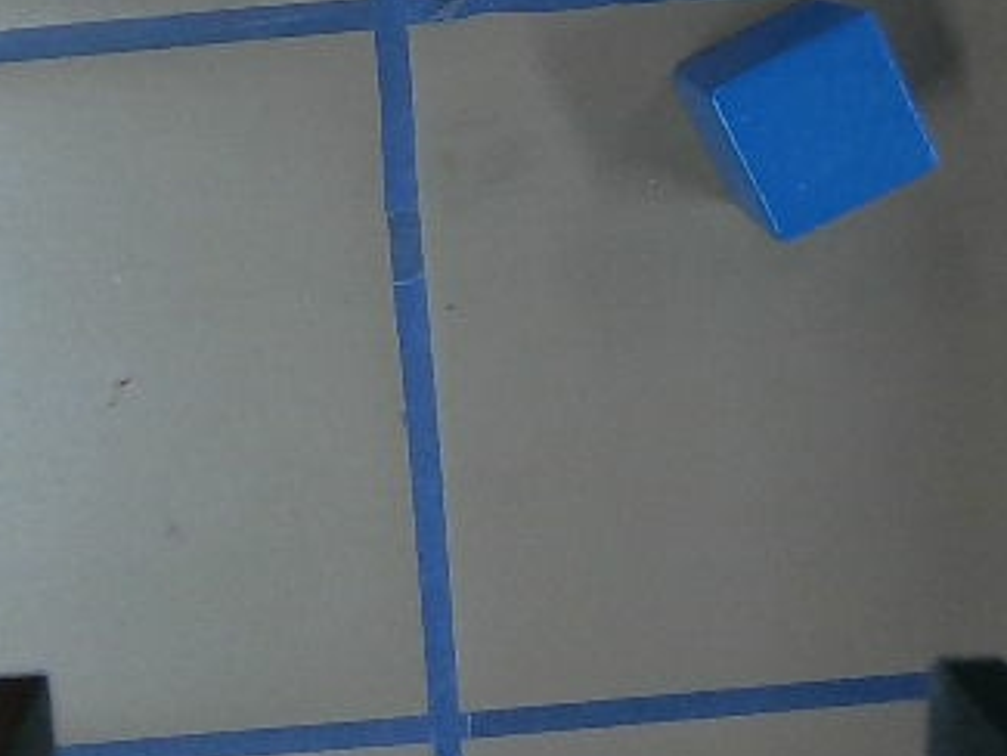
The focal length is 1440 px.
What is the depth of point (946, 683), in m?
0.141
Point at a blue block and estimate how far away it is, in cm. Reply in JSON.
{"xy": [807, 116], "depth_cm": 38.9}
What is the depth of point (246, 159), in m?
0.443
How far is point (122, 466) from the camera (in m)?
0.462
